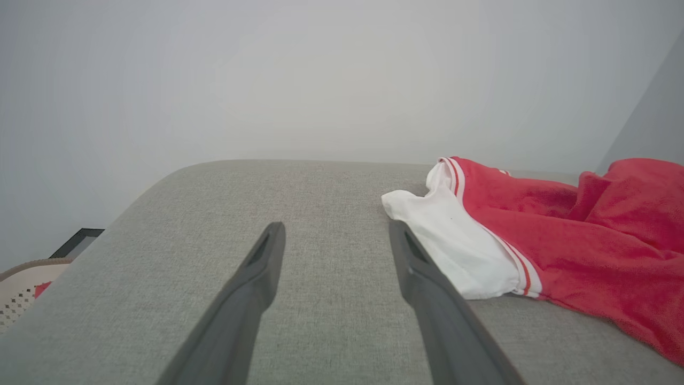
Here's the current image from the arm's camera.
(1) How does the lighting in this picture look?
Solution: Soft and even, slightly hazy
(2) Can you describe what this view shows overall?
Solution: A two-fingered gripper reaches over a grey, fabric-like surface with a plain pale wall behind it. A crumpled red and white cloth with striped trim lies on the right side. At the left edge, part of a light-coloured container with small holes is visible.
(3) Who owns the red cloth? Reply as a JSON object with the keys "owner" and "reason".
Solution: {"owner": null, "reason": "The photo doesn't show who the cloth belongs to."}
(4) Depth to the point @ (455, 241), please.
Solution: 21.0 cm
